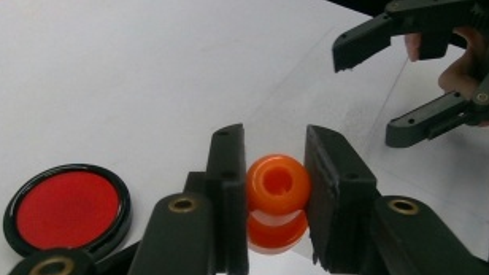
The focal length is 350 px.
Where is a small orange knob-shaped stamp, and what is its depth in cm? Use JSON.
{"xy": [277, 177], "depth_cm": 10.5}
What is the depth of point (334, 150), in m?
0.099
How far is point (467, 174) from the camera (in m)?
0.280
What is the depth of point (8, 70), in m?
0.282
